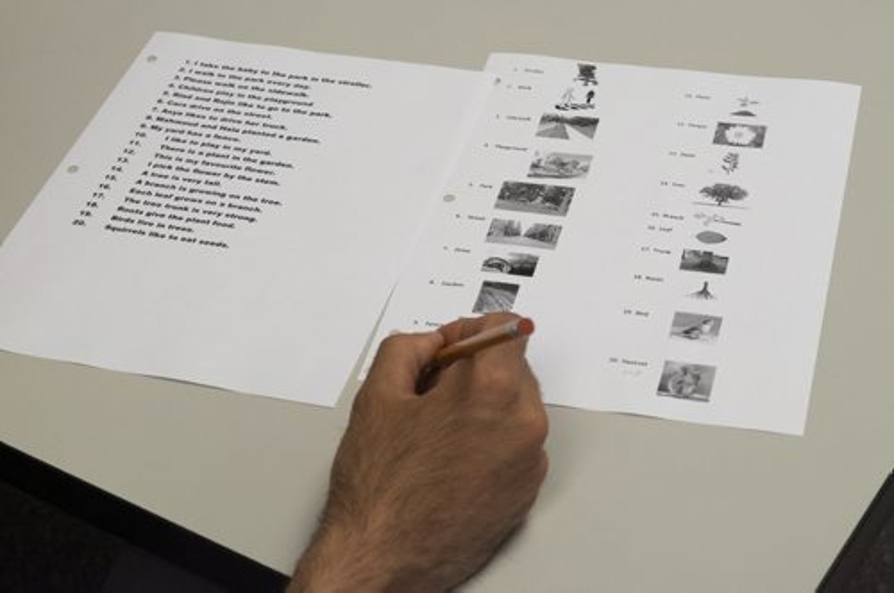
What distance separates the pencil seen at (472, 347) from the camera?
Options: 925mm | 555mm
925mm
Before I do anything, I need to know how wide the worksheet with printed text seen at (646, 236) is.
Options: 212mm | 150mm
212mm
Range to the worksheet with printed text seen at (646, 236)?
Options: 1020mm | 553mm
1020mm
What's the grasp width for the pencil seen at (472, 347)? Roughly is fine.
8mm.
